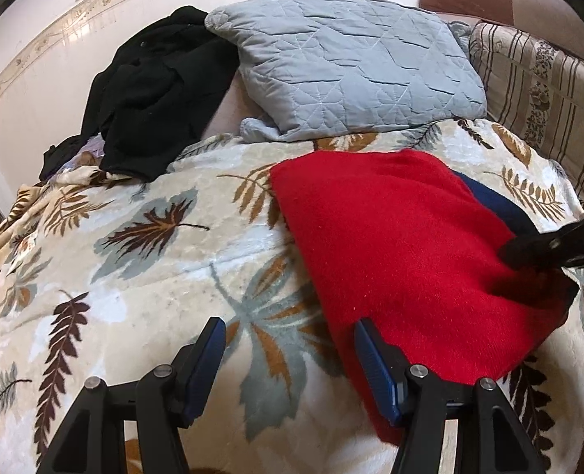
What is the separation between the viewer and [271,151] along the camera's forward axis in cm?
35.6

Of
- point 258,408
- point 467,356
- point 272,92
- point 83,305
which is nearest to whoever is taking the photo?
point 467,356

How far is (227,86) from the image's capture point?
0.422 m

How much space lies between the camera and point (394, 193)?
0.577 ft

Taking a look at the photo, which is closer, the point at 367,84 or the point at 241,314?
the point at 241,314

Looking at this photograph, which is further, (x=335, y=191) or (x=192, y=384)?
(x=335, y=191)

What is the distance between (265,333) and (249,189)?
186 mm

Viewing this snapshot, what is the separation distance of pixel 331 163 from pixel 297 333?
162 mm

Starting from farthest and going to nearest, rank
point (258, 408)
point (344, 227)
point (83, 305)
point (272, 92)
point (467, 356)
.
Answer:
point (272, 92), point (83, 305), point (344, 227), point (258, 408), point (467, 356)

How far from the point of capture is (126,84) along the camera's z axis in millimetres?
364

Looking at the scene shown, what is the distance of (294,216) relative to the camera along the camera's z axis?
0.660 feet

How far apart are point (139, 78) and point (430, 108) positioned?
0.571 metres

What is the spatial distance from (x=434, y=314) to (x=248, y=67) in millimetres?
438

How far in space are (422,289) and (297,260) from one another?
0.386ft

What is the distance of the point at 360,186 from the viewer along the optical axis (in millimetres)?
185

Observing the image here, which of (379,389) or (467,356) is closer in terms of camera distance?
(379,389)

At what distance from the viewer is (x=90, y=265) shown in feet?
0.735

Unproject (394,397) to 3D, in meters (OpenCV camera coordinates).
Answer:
(0.032, 0.049, 0.062)

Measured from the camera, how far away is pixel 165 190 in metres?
0.320

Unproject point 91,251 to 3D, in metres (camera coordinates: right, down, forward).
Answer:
(-0.250, 0.013, 0.242)

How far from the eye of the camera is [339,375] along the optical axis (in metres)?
0.141

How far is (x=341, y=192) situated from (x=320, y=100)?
22.0 cm

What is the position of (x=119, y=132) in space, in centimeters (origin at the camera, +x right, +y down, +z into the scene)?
(-32.1, -20.5, 36.5)
